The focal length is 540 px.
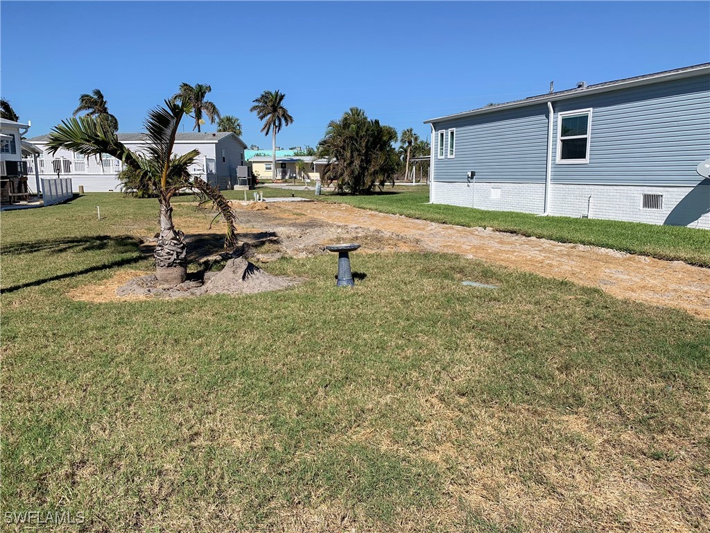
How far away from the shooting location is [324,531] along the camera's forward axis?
102 inches

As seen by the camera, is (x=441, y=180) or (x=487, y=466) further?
(x=441, y=180)

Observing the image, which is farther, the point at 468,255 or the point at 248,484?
the point at 468,255

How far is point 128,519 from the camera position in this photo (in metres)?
2.65

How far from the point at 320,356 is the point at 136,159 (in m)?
4.78

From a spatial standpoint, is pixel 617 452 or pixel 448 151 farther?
pixel 448 151

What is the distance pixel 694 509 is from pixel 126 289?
22.5ft

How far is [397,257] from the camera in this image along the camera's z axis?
9953 mm

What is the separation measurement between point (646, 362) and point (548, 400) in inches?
50.1

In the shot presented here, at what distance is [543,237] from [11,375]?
1050 centimetres

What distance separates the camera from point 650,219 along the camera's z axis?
45.8 feet

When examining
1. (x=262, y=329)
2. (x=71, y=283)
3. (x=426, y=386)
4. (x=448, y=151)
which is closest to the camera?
(x=426, y=386)

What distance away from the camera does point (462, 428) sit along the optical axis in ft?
11.5

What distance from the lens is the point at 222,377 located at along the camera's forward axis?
169 inches

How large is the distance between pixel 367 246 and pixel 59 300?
6.20 metres

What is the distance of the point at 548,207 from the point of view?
1703 centimetres

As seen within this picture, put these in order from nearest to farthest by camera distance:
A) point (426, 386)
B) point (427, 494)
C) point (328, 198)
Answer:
point (427, 494), point (426, 386), point (328, 198)

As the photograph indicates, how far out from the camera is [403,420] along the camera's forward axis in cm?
361

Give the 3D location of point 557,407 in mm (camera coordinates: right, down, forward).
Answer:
(1434, 996, 3799)

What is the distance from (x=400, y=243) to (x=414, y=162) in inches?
2107

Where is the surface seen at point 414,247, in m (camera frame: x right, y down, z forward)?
(1.26, -0.40, 11.23)

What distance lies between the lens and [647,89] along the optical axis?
1377 cm

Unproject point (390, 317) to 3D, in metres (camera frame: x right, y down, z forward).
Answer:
(0.40, 0.57, 5.98)
